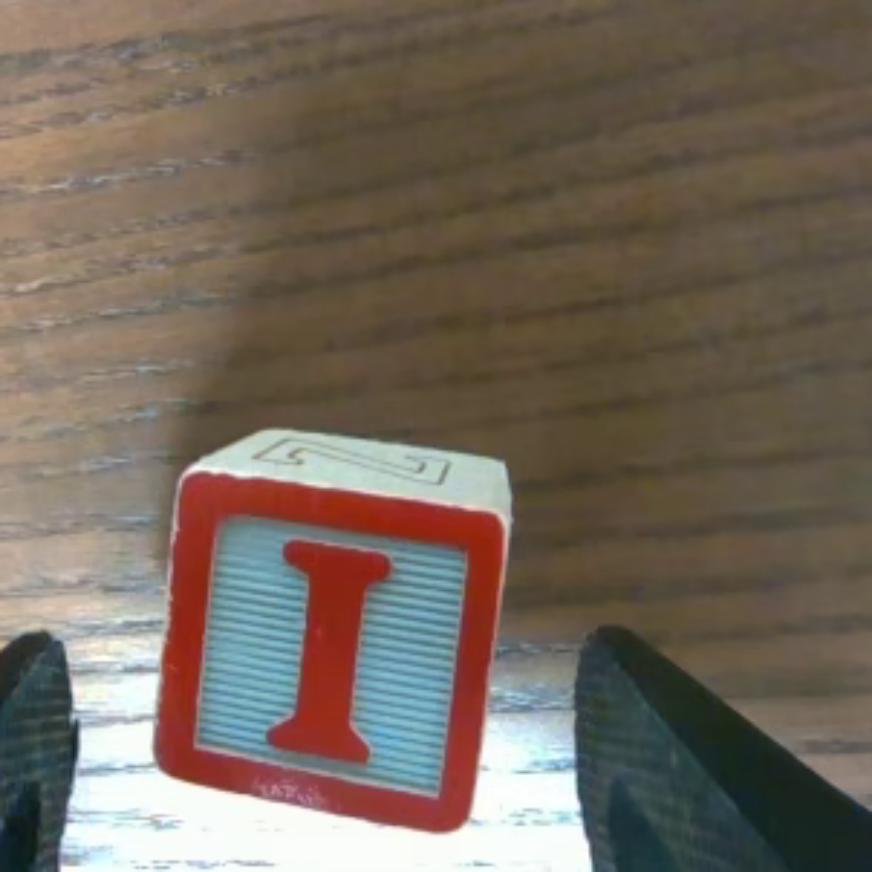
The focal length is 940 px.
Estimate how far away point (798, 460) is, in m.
0.104
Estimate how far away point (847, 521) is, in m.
0.103
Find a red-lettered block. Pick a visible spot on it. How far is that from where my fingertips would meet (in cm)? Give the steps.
Where the fingertips would meet: pixel (310, 704), depth ≈ 9.5 cm
Red-lettered block: pixel (336, 532), depth ≈ 7.9 cm
Forward = object depth − fingertip depth = 7.9 − 9.5 = -1.6 cm
Right of the fingertips ≈ 0.2 cm
Down from the fingertips ≈ -2.0 cm
Straight-line distance = √(forward² + right² + down²) = √((-1.6)² + 0.2² + (-2.0)²) = 2.6 cm
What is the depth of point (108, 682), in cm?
12.0
